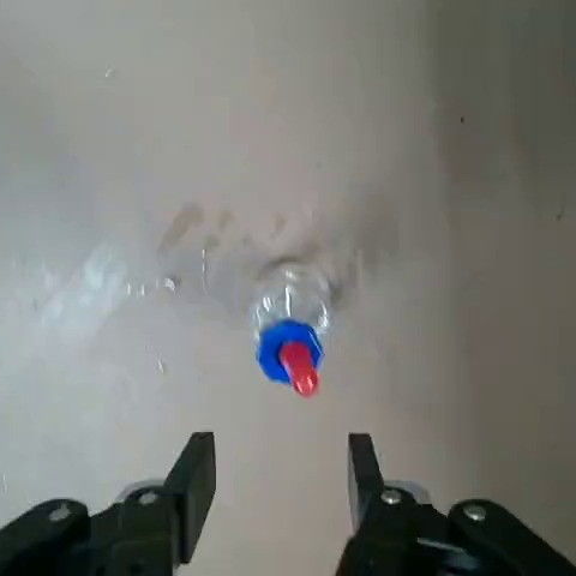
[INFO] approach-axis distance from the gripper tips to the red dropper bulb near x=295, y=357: 8.6cm
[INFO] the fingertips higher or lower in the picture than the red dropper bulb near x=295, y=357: lower
